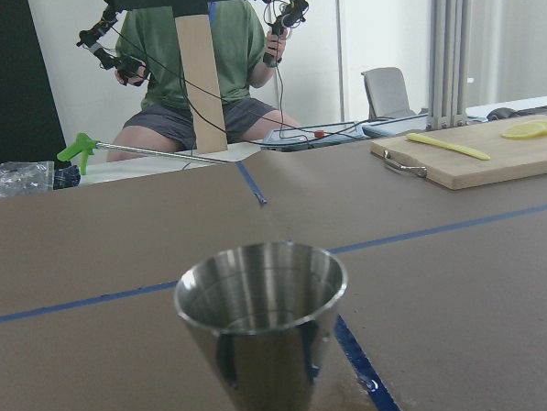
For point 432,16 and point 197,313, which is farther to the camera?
point 432,16

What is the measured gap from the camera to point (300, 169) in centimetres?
65.5

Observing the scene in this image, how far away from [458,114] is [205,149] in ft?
2.548

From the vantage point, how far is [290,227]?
0.446 metres

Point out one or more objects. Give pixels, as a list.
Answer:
- person (153, 55)

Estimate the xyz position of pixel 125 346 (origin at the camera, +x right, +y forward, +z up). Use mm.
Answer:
(-100, 288, -95)

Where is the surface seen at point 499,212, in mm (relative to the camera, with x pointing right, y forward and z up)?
(225, 421, -7)

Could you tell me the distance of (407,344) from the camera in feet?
0.840

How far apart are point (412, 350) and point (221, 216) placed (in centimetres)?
29.9

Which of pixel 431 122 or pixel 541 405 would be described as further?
pixel 431 122

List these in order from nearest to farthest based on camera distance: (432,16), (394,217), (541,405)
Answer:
(541,405), (394,217), (432,16)

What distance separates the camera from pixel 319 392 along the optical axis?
229mm

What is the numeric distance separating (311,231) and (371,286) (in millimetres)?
120

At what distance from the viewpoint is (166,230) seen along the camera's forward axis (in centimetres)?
47.9

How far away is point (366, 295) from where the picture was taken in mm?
310

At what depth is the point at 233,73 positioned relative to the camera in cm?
170.8

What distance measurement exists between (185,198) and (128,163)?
0.813m

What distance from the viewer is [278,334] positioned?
11.7 centimetres
